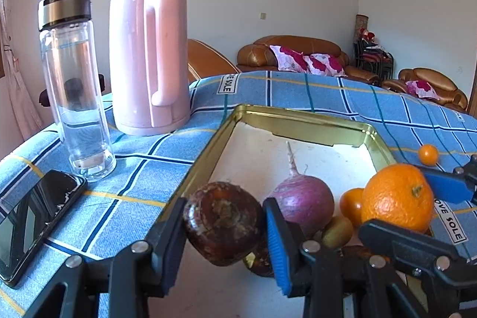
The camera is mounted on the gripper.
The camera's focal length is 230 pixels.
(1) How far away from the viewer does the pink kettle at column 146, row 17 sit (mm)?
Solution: About 242 mm from the camera.
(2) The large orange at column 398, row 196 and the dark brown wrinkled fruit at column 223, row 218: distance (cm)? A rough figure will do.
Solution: It's about 8 cm.
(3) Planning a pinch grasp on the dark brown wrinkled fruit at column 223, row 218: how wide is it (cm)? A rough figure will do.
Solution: roughly 4 cm
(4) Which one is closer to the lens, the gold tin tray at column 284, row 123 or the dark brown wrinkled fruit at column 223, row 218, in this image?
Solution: The dark brown wrinkled fruit is in front.
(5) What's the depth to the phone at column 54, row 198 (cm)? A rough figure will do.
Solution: Approximately 19 cm.
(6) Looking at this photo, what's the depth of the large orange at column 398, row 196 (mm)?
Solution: About 82 mm from the camera.
